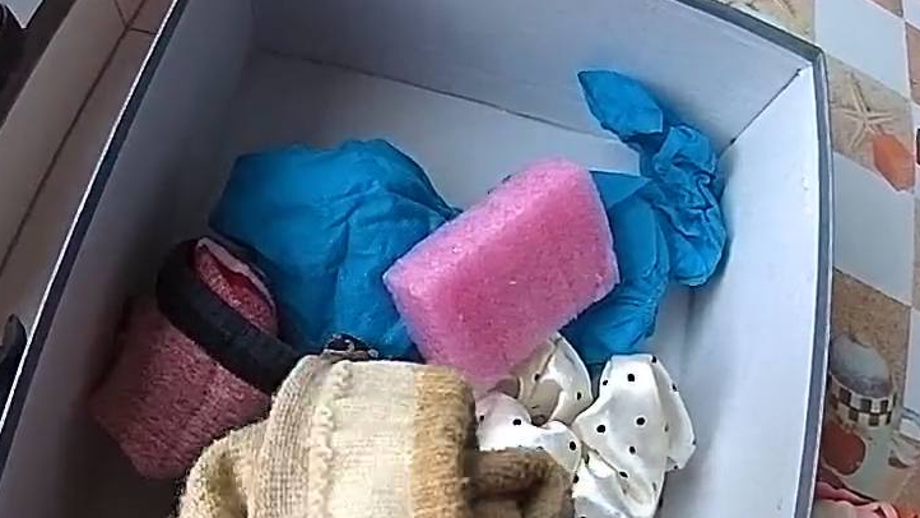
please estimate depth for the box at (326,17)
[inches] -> around 10.7 in
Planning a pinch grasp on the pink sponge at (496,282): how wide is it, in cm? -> around 4.5 cm
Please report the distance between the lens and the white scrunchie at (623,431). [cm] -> around 22.0 cm
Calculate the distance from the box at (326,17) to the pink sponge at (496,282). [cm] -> around 13.3 cm
